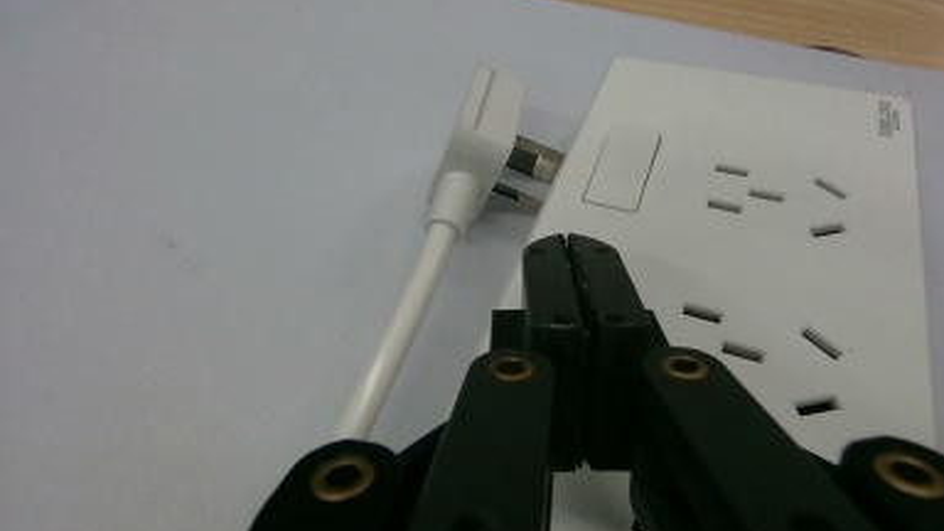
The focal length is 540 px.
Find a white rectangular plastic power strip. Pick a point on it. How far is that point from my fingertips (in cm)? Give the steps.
Where the fingertips would meet: at (562, 279), depth ≈ 11.2 cm
White rectangular plastic power strip: at (736, 175), depth ≈ 13.5 cm
Forward = object depth - fingertip depth = 13.5 - 11.2 = 2.3 cm
Right of the fingertips ≈ 4.6 cm
Down from the fingertips ≈ -2.5 cm
Straight-line distance = sqrt(forward^2 + right^2 + down^2) = sqrt(2.3^2 + 4.6^2 + (-2.5)^2) = 5.7 cm
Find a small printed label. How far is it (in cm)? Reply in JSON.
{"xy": [888, 116], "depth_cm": 14.3}
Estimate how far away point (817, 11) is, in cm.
25.7
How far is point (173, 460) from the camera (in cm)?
12.7
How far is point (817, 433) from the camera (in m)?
0.096
